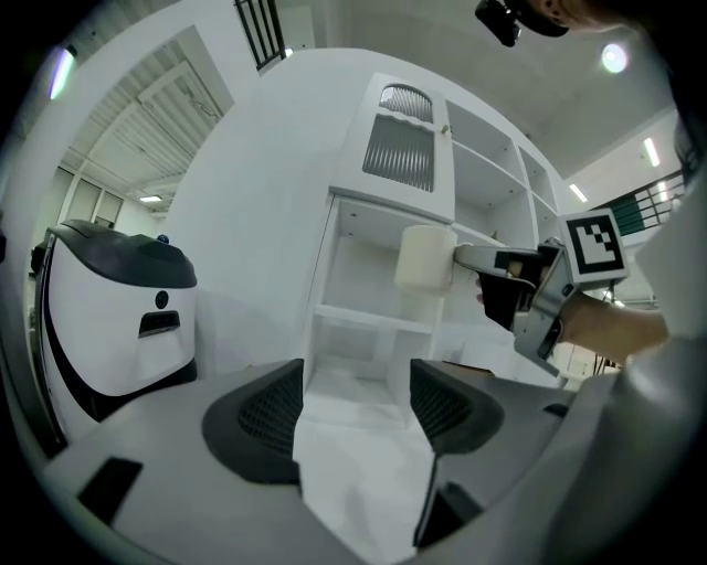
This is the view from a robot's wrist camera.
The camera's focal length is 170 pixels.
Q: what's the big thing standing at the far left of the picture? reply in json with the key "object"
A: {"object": "a rounded white and black machine, maybe a robot"}
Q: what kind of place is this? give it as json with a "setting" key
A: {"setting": "indoor room with white walls and ceiling lights"}
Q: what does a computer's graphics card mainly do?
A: renders images for the display
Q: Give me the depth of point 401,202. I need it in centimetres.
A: about 33.4 cm
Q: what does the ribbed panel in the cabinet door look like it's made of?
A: it looks like ribbed glass or clear plastic.
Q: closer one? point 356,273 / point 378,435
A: point 378,435
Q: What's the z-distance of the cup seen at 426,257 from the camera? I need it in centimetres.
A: about 21.2 cm
